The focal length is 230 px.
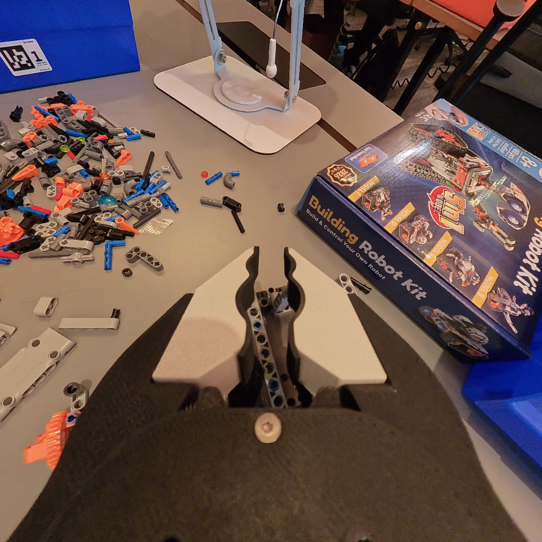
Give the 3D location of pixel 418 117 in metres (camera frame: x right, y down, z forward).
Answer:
(0.200, -0.209, 0.309)

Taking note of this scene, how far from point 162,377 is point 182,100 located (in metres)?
0.392

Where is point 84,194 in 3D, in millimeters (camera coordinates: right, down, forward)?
(-184, -76, 225)

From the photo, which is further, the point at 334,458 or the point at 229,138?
the point at 229,138

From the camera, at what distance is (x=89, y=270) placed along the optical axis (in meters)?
0.199

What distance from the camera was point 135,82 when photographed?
0.330 meters

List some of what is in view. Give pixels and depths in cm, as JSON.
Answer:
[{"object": "grey tabletop", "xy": [205, 264], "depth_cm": 22.2}, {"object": "desk lamp", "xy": [237, 105], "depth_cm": 33.6}]

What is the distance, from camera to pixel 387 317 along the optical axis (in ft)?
0.751

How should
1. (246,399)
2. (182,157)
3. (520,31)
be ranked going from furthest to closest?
(520,31) > (182,157) > (246,399)

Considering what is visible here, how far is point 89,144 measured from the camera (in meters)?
0.253

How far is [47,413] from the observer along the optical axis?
15.2cm

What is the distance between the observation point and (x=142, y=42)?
1.256 feet

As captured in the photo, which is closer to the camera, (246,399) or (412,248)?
(246,399)

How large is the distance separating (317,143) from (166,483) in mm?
388

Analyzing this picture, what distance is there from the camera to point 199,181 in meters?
0.268

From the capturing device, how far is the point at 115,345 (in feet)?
0.579

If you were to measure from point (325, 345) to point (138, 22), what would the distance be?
63.7cm

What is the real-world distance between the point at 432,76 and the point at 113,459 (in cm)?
372.4
